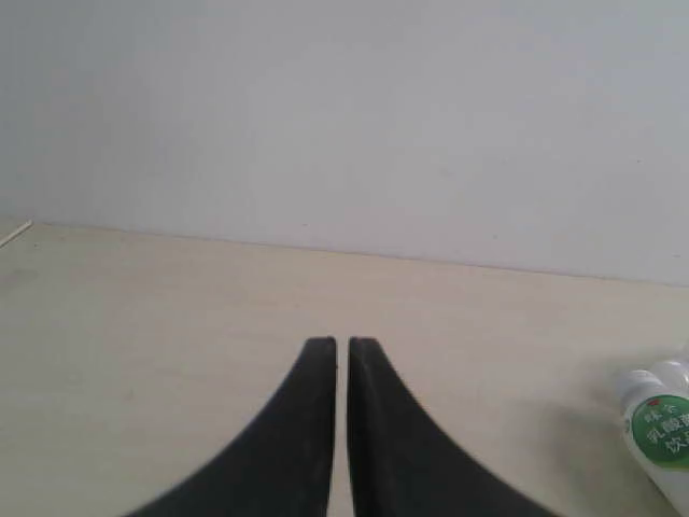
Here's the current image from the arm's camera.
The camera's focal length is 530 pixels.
my fingertips and the white bottle at column 660, row 431: how far apart?
Around 0.340 m, I'd say.

